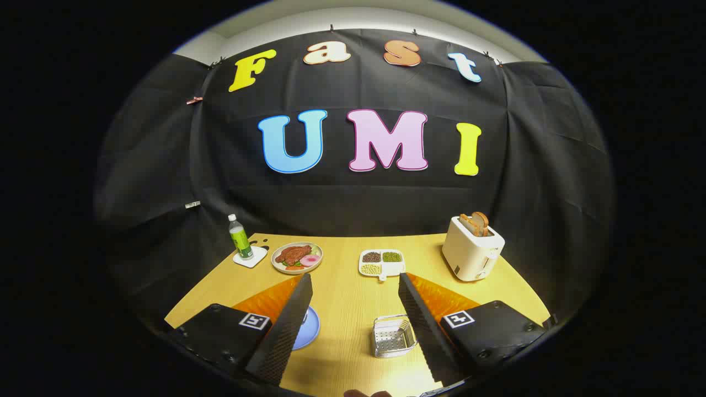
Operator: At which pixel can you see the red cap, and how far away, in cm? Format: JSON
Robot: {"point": null, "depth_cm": null}
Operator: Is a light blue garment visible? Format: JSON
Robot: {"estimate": false}
Operator: How far away does the pale wooden bench at (347, 309) sit from the point where this was shot? [cm] Format: JSON
Robot: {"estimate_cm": 41.1}
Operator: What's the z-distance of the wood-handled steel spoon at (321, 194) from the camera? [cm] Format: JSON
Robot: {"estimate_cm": null}
Operator: Does the photo show a cream toaster? Format: JSON
Robot: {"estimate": true}
Operator: Is there a white coaster in this image? Format: JSON
Robot: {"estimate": true}
